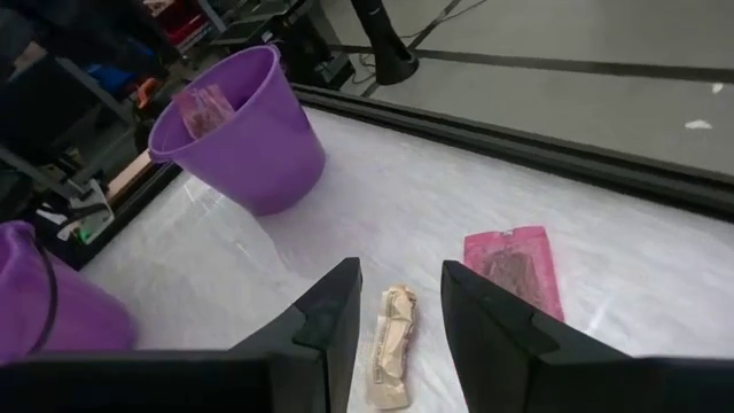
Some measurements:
### The tan candy near (392, 343) closer than 6.2 centimeters to the fingertips?
Nope.

